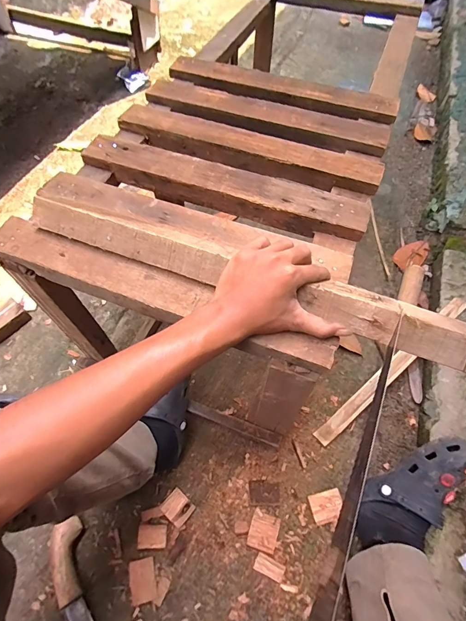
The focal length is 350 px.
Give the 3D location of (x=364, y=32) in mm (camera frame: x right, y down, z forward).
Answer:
(700, -1479, 1827)

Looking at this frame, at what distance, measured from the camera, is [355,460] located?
732 millimetres

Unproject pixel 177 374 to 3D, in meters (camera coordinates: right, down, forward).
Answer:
(-0.052, 0.059, 0.326)

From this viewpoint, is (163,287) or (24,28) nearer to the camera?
(163,287)

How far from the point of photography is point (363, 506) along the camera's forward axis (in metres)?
0.638

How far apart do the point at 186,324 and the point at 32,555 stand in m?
0.613

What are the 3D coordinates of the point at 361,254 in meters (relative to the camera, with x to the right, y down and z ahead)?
(0.373, -0.165, 1.016)

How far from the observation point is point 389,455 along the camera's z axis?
74.7 centimetres

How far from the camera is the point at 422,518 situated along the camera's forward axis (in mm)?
586

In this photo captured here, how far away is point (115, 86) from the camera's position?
58.24 inches

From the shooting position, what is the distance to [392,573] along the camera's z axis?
54.0 centimetres

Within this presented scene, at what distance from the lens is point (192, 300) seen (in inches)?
16.31

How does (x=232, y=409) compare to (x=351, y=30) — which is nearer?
(x=232, y=409)

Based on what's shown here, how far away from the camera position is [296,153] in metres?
0.558

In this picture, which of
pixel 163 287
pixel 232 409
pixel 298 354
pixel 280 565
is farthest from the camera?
pixel 232 409

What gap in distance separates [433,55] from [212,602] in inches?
90.85

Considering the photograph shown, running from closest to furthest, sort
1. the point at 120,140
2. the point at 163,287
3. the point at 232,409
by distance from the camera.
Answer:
the point at 163,287
the point at 120,140
the point at 232,409

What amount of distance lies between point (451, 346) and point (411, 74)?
5.758 ft

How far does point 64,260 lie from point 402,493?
65.0cm

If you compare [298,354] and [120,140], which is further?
[120,140]

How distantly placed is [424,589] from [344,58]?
2040mm

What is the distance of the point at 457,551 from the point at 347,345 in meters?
0.417

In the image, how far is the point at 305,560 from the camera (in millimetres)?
647
